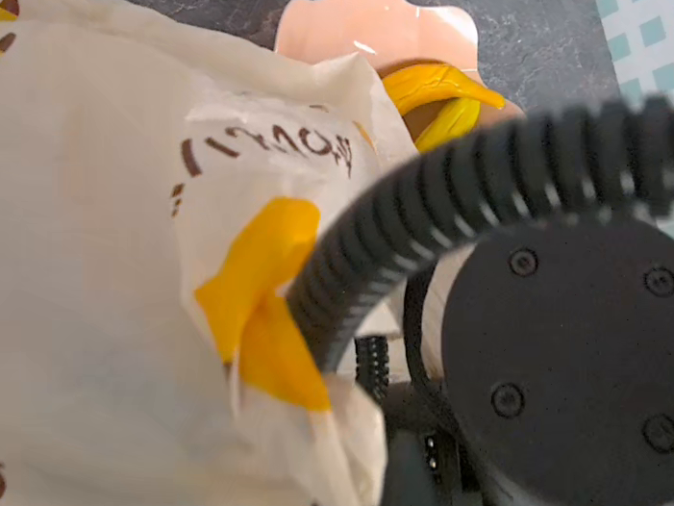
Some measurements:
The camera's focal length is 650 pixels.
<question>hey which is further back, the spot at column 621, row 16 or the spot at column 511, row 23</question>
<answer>the spot at column 621, row 16</answer>
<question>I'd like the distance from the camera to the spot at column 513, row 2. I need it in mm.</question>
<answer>658 mm</answer>
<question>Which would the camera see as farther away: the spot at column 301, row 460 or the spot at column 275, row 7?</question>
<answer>the spot at column 275, row 7</answer>
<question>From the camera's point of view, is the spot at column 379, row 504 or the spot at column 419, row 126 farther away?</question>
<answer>the spot at column 419, row 126</answer>
